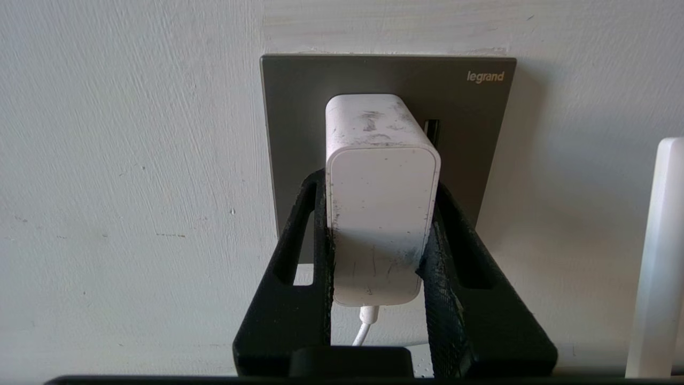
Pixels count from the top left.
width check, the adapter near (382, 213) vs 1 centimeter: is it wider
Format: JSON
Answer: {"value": true}
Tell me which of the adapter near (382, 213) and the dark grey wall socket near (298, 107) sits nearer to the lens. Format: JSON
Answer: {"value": "adapter"}
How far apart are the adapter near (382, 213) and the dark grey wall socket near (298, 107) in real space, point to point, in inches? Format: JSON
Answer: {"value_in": 2.1}
